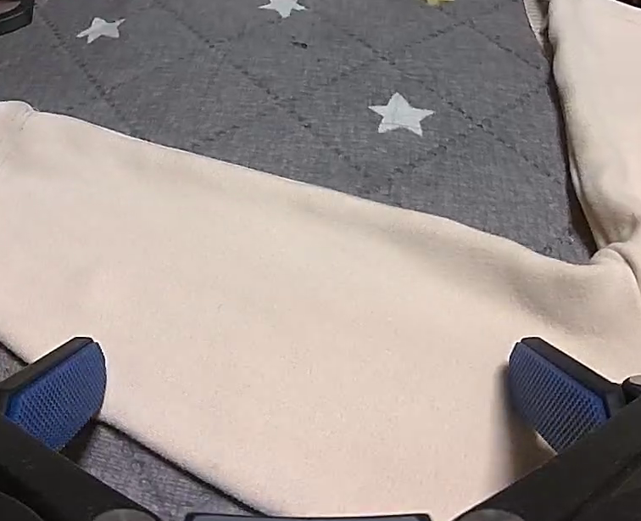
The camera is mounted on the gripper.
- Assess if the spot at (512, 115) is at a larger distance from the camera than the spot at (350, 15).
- no
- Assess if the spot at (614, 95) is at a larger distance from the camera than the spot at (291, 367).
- yes
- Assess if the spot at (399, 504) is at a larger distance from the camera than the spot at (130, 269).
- no
